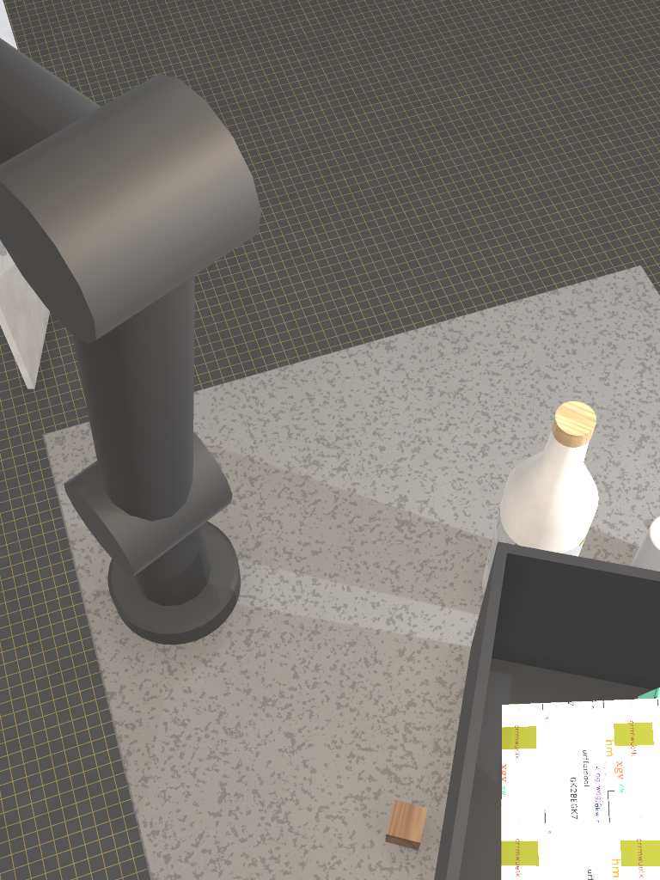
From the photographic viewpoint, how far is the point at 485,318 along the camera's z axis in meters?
1.26

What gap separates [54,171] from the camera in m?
0.52

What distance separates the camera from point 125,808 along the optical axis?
183.3 centimetres

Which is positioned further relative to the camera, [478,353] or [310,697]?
[478,353]

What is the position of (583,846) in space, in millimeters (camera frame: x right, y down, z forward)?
(177, 285, 794)

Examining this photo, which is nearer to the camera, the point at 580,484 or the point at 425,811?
the point at 580,484

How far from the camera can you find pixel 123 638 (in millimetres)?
1065

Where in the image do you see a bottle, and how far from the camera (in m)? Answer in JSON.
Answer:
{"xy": [551, 491], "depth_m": 0.885}

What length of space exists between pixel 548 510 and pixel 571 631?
12.7cm

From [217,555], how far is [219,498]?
0.16m

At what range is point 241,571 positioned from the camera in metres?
1.10

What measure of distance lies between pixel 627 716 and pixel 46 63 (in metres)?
2.41

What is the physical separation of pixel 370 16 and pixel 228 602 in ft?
7.13

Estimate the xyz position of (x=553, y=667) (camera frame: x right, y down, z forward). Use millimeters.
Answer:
(204, 207, 1035)

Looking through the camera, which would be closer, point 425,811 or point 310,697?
point 425,811

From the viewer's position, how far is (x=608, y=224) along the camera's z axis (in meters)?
2.47

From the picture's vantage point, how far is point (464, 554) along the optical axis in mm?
1106

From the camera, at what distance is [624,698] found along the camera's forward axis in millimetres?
1026
